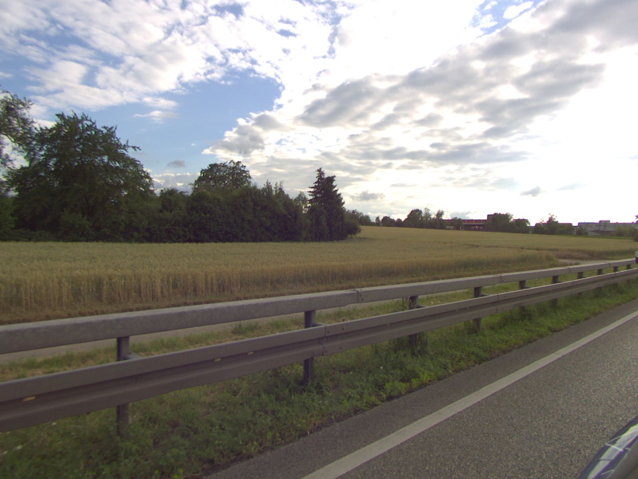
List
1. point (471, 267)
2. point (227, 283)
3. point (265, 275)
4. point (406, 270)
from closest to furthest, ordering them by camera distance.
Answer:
point (227, 283) < point (265, 275) < point (406, 270) < point (471, 267)

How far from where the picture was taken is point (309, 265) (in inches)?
722

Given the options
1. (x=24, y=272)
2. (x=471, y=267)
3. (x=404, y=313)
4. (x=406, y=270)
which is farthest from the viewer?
(x=471, y=267)

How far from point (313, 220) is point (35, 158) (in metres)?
29.4

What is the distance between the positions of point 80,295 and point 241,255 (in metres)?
10.9

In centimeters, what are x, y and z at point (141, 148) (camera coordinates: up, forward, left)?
(790, 3615, 1604)

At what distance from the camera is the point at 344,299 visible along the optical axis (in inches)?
618

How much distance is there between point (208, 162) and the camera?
6124 centimetres

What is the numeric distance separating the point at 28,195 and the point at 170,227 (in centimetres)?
1150

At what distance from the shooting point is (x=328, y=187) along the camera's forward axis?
54647 millimetres

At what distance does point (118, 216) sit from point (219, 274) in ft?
73.7

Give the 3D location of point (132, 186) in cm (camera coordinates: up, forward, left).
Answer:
(439, 3444, 1602)

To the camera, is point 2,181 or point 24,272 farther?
point 2,181

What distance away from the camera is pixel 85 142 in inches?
1323

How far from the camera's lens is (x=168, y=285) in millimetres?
13624

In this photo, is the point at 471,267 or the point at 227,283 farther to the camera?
the point at 471,267

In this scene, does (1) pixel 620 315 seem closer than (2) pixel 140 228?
Yes

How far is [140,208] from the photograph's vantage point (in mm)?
36449

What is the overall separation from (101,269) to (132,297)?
1.43 metres

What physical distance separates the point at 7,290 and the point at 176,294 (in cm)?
468

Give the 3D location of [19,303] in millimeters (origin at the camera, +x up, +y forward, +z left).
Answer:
(-1625, 10312, 7876)

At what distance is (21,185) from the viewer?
31851 millimetres

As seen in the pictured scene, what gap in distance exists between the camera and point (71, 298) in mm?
11232
